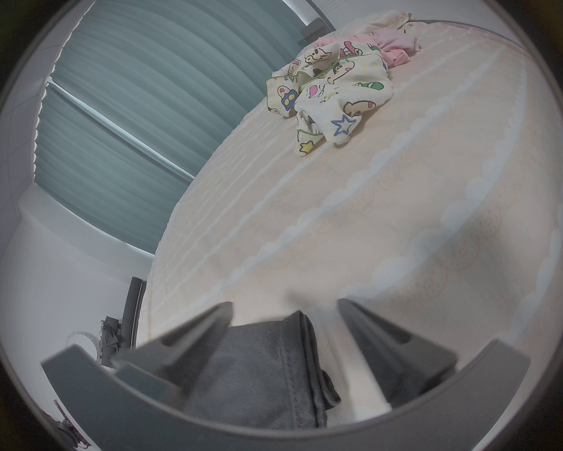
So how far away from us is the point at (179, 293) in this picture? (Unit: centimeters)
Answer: 28.5 cm.
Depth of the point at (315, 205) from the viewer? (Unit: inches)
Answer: 5.7 in.
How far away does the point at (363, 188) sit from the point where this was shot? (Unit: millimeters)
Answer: 116 mm.
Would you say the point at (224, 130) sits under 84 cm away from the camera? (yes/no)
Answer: No.
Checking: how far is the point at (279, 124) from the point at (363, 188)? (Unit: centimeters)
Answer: 31.0 cm.
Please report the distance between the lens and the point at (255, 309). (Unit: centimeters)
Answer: 13.6 cm.
